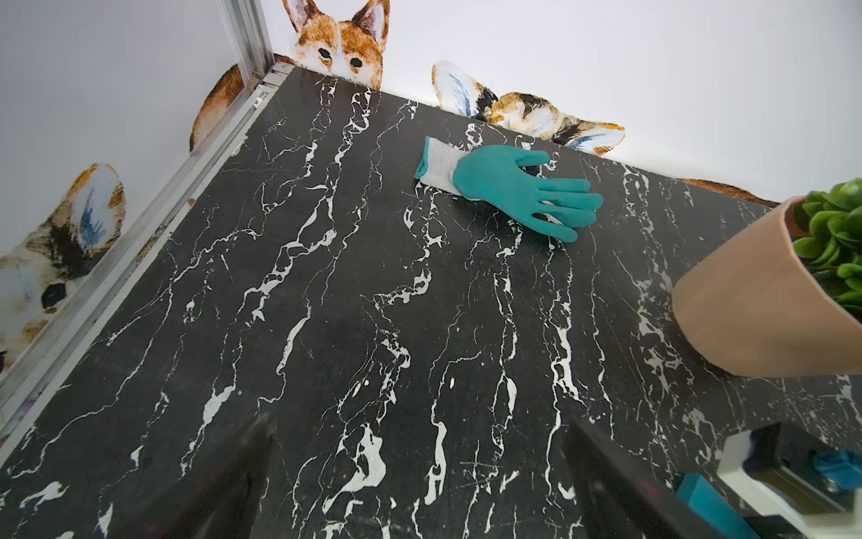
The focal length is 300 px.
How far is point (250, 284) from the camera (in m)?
0.277
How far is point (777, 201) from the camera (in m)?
0.474
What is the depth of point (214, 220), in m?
0.302
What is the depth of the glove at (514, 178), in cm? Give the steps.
True size ≈ 16.7 cm
Edge pixels: (466, 155), (595, 218)
Size in the image = √((595 - 466)² + (218 - 155)²) = 144 px
Distance = focal length · true size / size in the image = 300 · 16.7 / 144 = 34.8 cm
